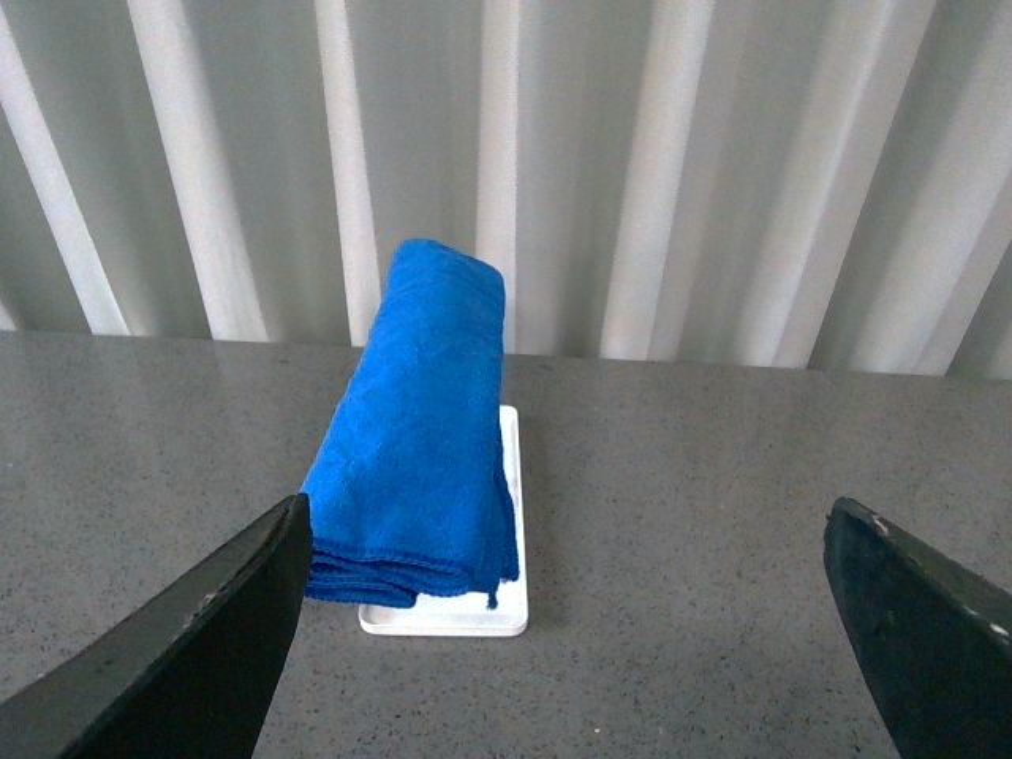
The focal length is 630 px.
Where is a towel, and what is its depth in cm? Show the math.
Location: (418, 435)
Edges: (328, 428), (499, 420)
Span in the image = √((499 − 328)² + (428 − 420)²) = 171 px
Real span ≈ 9.5 cm
Distance = focal length × real span / span in the image = 630 × 9.5 / 171 = 35.0 cm
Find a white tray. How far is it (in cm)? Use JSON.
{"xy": [451, 609], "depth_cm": 41.0}
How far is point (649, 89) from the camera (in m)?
0.573
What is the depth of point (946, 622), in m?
0.076
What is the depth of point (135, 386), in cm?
63.0
